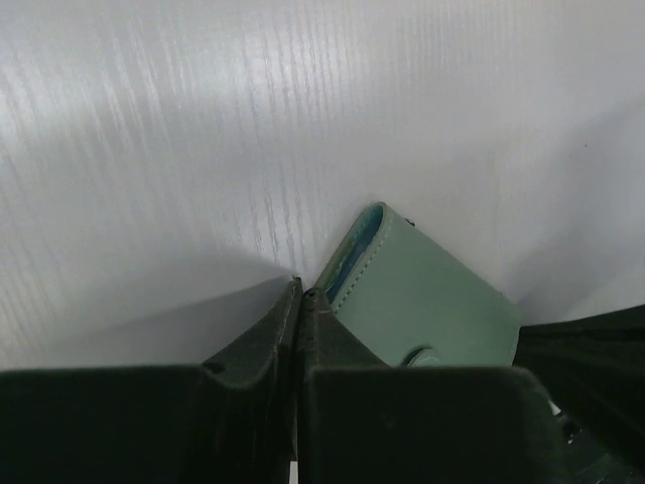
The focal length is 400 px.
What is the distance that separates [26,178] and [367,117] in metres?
0.111

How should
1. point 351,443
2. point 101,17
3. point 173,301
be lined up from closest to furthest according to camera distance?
point 351,443
point 101,17
point 173,301

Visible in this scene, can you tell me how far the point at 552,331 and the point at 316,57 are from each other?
0.162 meters

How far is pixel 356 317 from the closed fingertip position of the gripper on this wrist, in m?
0.020

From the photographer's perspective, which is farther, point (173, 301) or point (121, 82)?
point (173, 301)

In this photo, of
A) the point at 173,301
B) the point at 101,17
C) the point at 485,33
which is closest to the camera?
the point at 101,17

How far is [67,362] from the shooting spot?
0.120 meters

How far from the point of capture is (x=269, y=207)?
140 millimetres

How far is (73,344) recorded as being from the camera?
120 mm

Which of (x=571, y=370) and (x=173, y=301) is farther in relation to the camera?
(x=571, y=370)

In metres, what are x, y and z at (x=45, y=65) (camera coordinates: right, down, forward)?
(-0.073, -0.048, 0.103)

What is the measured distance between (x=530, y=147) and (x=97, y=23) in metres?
0.190

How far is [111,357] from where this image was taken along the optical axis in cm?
12.6

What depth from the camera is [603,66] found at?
21.1 centimetres

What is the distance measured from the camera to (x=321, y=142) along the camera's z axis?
0.473 ft

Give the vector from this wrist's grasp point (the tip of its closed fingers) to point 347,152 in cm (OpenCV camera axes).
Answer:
(1.5, -5.4, 0.1)

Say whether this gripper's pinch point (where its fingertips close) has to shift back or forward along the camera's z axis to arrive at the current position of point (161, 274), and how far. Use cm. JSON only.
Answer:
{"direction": "back", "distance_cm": 2.1}

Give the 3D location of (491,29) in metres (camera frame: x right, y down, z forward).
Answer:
(0.072, -0.094, 0.170)

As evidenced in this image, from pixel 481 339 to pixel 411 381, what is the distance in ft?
0.550

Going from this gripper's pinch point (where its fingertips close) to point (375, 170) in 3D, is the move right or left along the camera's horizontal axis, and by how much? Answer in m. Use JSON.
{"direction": "right", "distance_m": 0.026}

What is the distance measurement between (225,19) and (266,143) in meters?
0.039

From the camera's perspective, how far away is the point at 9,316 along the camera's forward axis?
0.111 metres

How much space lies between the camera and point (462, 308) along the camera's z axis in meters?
0.176

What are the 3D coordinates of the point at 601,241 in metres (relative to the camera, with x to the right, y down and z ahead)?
(0.176, -0.003, 0.249)

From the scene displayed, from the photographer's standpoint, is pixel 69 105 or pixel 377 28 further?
pixel 377 28

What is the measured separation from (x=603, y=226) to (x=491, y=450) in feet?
0.895

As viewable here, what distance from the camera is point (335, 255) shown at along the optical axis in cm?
15.5
